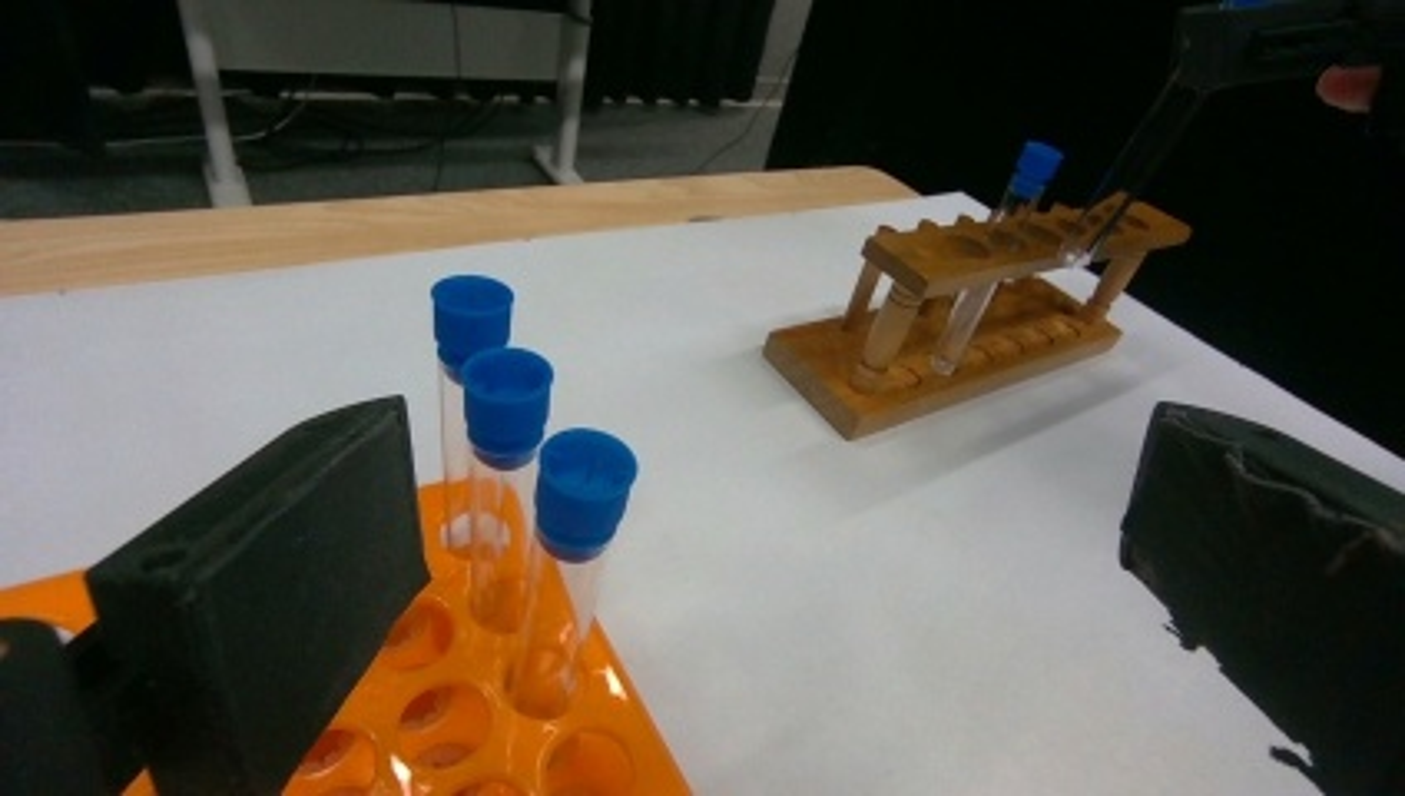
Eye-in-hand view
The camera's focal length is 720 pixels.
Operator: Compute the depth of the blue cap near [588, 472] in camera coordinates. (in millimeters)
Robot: Approximately 120 mm.
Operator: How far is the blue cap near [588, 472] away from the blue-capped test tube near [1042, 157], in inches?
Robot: About 10.6 in, straight-line.
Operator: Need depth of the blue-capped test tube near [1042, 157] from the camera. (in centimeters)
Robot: Approximately 30.3 cm.
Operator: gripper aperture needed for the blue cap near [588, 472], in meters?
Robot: The blue cap near [588, 472]: about 0.015 m.
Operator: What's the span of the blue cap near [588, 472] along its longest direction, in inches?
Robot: 0.9 in.
